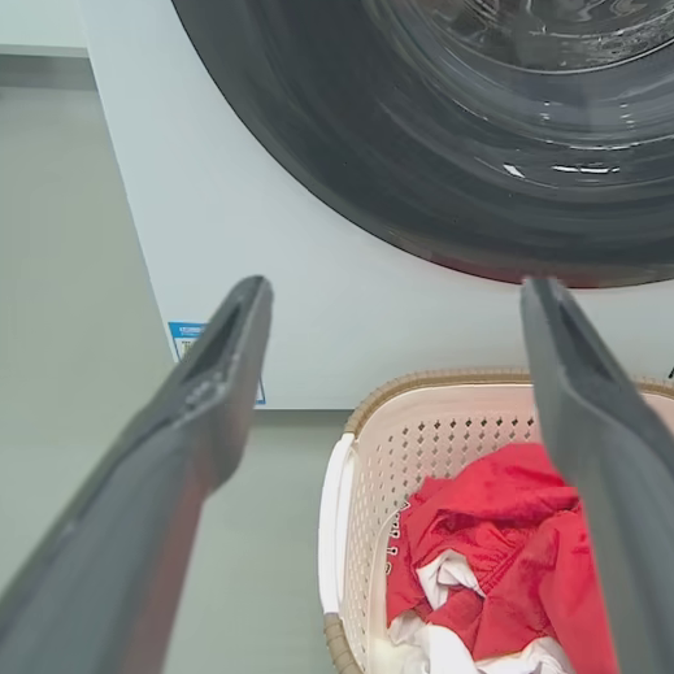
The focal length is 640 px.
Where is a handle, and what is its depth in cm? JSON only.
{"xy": [342, 464], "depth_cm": 41.9}
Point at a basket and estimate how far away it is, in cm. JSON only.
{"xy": [439, 418], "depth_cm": 48.5}
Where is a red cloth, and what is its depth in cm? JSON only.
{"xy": [498, 512], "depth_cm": 44.7}
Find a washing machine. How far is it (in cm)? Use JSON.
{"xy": [590, 31], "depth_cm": 39.4}
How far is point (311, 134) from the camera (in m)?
0.372
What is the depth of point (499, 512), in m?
0.447
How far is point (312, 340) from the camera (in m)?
0.521
